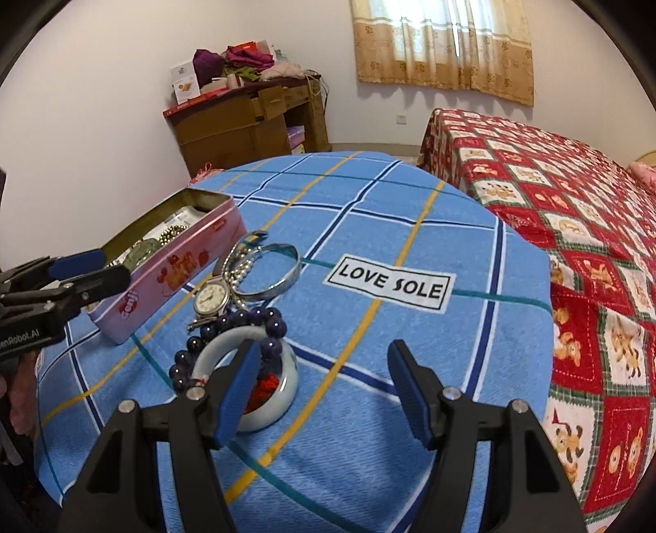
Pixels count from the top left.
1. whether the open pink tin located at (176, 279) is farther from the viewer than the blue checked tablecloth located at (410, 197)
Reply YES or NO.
NO
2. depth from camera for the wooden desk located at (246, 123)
approx. 1.015 meters
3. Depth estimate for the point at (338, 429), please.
approx. 0.113 meters
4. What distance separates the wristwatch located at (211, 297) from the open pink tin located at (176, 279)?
approx. 0.064 meters
